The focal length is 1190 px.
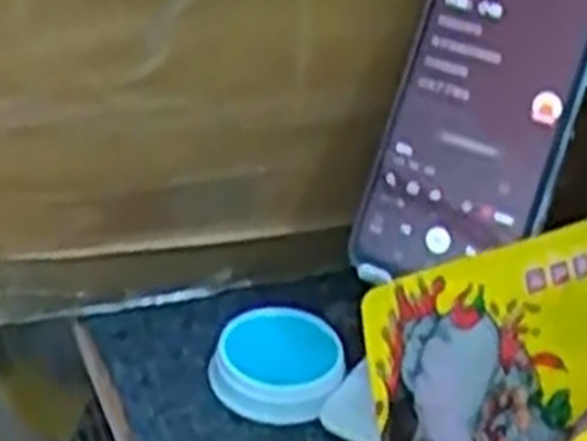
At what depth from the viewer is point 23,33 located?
0.500m

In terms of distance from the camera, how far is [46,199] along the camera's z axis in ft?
1.770

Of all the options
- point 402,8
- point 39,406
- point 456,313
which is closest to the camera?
point 456,313

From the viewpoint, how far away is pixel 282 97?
52.7cm

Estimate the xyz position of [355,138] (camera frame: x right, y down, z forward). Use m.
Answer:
(0.028, -0.038, 0.546)

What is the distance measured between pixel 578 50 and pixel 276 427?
0.207 metres

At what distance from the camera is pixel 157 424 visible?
0.527 metres

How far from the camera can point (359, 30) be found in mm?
517

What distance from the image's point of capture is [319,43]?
51.8 centimetres

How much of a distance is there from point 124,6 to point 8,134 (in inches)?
3.31

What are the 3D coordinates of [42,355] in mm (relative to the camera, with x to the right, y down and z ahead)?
(-175, 94, 836)

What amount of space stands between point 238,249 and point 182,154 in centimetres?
6.6

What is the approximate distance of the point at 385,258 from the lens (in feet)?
1.639

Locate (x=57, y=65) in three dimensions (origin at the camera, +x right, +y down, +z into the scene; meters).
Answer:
(-0.100, -0.066, 0.507)

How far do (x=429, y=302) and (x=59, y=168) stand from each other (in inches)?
7.12

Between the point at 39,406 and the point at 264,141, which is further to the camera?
the point at 39,406

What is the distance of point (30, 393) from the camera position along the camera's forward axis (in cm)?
85.6

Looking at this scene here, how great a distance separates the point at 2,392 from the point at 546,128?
19.70 inches

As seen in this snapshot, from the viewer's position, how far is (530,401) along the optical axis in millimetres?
483

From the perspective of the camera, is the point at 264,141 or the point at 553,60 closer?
the point at 553,60

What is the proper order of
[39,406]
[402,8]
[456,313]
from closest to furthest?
[456,313]
[402,8]
[39,406]

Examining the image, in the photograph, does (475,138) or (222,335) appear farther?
(222,335)

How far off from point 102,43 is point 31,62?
34mm
